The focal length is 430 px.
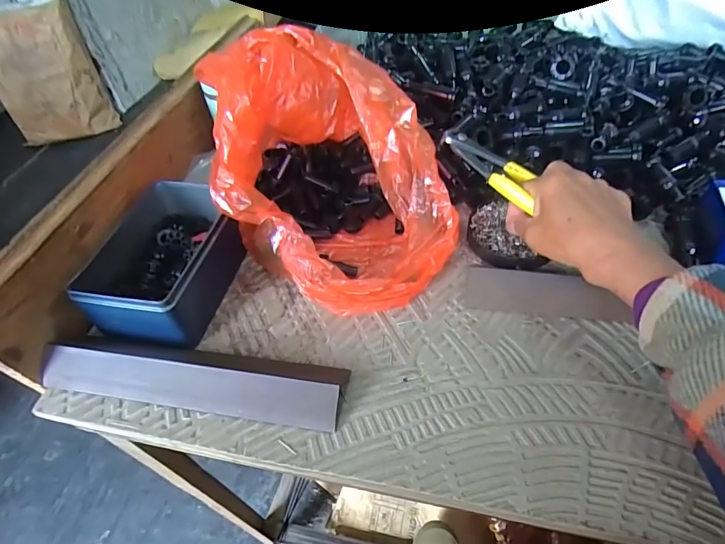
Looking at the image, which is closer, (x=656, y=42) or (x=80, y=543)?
(x=656, y=42)

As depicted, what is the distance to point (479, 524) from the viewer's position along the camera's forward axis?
0.847 meters

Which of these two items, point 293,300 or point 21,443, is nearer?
point 293,300

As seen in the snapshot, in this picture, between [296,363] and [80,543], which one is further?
[80,543]

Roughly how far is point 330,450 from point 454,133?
0.291m

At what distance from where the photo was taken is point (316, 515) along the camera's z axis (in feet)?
3.241

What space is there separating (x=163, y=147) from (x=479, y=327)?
0.367 m

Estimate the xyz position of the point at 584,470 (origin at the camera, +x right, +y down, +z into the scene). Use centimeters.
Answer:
(14.3, 12.8, 27.8)

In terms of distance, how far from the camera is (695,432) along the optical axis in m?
0.243

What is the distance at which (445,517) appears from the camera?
86.9 cm

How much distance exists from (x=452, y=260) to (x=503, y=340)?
0.315ft

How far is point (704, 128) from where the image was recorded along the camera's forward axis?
459mm

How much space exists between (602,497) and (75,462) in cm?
129.5

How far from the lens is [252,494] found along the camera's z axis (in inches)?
40.94

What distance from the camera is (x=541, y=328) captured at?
0.352 m

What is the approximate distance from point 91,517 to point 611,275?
126.4 cm

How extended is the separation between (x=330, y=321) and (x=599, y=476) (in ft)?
0.723

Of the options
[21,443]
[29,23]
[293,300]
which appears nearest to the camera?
[293,300]

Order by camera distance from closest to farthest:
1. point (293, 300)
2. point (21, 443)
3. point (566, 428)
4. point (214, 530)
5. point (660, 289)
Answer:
point (660, 289) < point (566, 428) < point (293, 300) < point (214, 530) < point (21, 443)

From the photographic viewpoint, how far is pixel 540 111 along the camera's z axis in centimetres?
46.7

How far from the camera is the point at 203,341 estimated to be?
365mm

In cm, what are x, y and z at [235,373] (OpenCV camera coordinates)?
(-9.2, 7.4, 31.2)

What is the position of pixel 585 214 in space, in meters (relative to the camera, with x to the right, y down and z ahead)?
(0.162, -0.042, 0.314)
